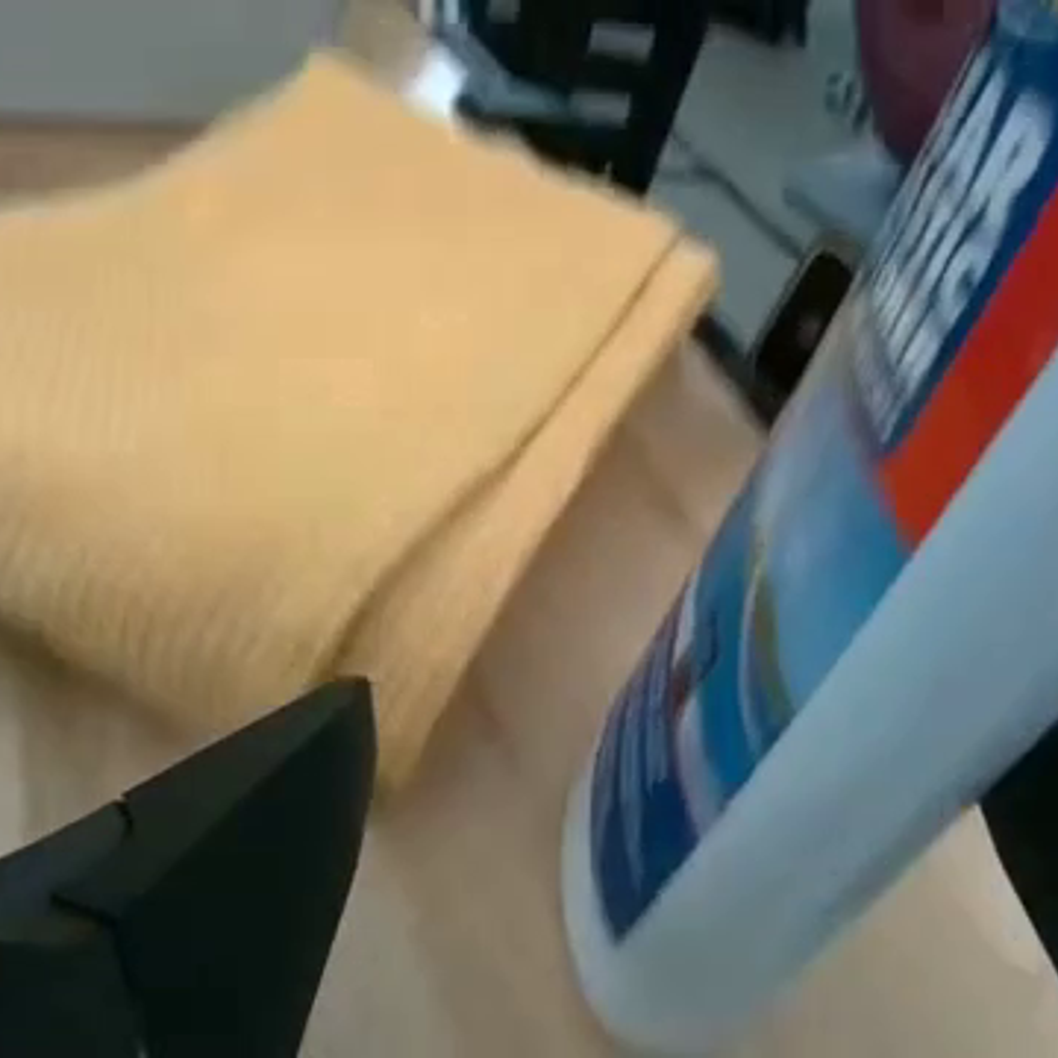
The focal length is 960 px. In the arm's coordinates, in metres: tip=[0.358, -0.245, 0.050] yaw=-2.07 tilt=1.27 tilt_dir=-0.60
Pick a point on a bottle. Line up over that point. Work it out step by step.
Bottle: pixel (1009, 468)
Where the gripper would land: (663, 704)
Gap right in the image ≈ 0.007 m
Gap up in the image ≈ -0.018 m (measured parallel to the ground, though from here the point appears above the landing spot)
Image right, in the arm's axes = (cos(yaw), sin(yaw)) = (cos(-2.07), sin(-2.07)) = (-0.479, -0.878)
Image up, in the arm's axes = (-sin(yaw), cos(yaw)) = (0.878, -0.479)
Move = gap right × image right + gap up × image up = 0.007 × (-0.479, -0.878) + (-0.018) × (0.878, -0.479) = (-0.019, 0.002) m
Goal = tip + move = (0.358, -0.245) + (-0.019, 0.002) = (0.339, -0.243) m
Length of the move = √((-0.019)² + 0.002²) = 0.019 m
Already lined up (within 0.02 m)? 0.019 < 0.02, so yes
